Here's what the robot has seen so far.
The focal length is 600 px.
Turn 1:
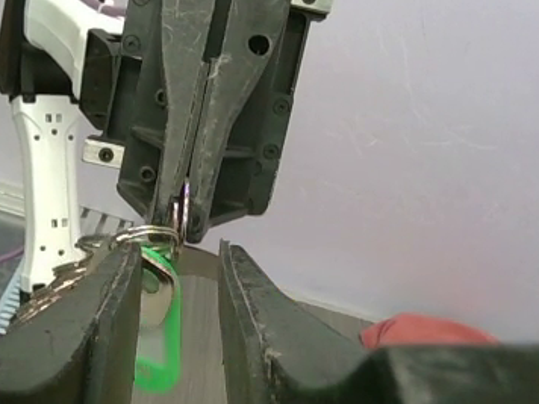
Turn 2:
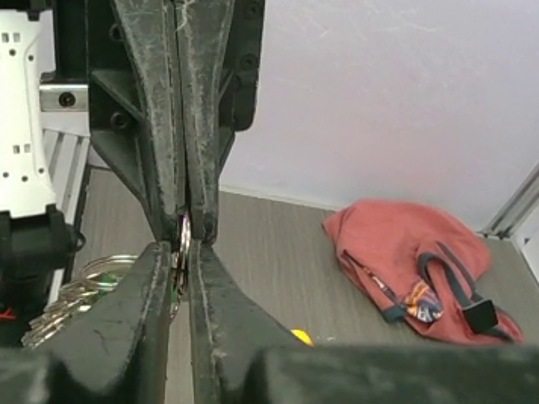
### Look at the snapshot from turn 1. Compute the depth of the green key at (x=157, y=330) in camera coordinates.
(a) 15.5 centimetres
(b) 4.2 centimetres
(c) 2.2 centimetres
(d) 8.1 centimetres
a

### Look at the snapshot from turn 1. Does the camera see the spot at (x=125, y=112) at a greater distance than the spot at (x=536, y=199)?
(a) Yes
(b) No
b

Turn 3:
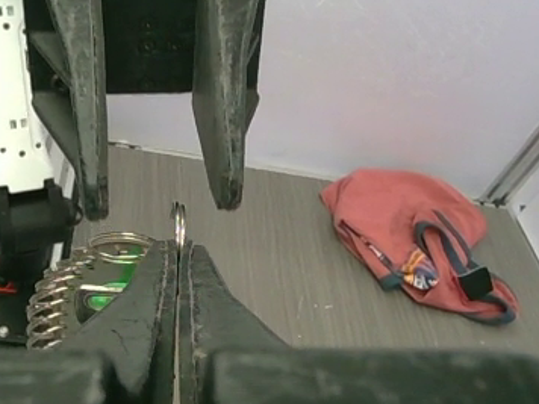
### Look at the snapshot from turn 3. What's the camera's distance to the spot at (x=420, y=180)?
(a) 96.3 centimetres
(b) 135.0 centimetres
a

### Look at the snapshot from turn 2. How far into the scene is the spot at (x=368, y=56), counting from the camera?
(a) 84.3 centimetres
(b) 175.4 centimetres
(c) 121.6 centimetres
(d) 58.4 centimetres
a

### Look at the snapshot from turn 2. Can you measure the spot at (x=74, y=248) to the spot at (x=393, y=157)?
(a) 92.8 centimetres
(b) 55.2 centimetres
b

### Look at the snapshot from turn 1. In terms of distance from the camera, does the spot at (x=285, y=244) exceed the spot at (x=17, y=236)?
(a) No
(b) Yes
b

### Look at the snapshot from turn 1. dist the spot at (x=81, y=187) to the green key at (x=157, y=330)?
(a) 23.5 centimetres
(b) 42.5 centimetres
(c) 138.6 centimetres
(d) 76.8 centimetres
d

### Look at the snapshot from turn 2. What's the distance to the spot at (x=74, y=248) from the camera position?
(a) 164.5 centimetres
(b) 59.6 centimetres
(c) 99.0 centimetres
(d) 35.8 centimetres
b

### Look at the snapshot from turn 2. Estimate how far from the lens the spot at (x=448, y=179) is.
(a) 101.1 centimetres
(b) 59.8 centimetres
a

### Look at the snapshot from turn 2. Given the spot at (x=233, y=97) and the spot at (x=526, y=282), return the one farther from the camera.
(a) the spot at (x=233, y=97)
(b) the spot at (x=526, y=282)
b

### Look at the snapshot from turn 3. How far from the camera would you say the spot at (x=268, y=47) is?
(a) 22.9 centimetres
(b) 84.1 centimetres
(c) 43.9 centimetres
b

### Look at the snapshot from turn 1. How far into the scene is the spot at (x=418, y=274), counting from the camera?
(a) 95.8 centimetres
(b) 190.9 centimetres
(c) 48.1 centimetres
a

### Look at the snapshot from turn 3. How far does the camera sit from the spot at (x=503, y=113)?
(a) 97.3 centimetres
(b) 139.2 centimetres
a

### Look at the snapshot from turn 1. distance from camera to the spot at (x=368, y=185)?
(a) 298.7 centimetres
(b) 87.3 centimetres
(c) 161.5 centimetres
b

